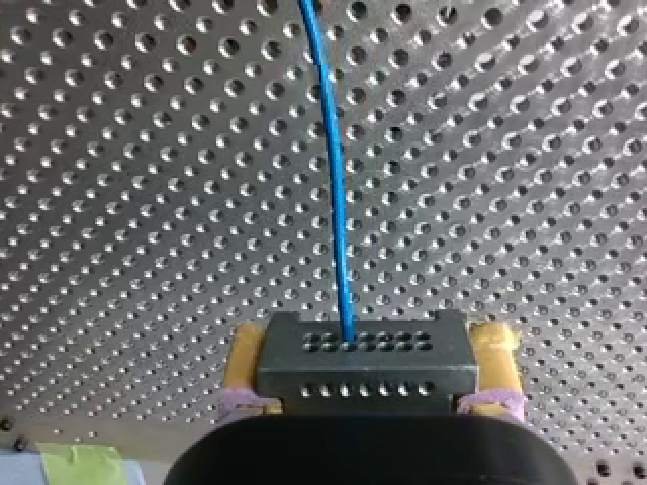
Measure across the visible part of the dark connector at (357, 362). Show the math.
Physical size ≈ 4.0 cm
Endpoints: (257, 362), (474, 362)
Apparent size = 474 − 257 = 217 px
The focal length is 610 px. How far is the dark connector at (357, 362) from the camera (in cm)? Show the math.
Depth = focal length × physical size / apparent size = 610 × 4.0 / 217 = 11.2 cm
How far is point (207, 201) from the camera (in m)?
0.348
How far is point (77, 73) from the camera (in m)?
0.305
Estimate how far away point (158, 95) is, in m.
0.306
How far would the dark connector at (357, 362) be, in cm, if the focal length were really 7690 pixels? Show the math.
Depth = focal length × physical size / apparent size = 7690 × 4.0 / 217 = 141.8 cm
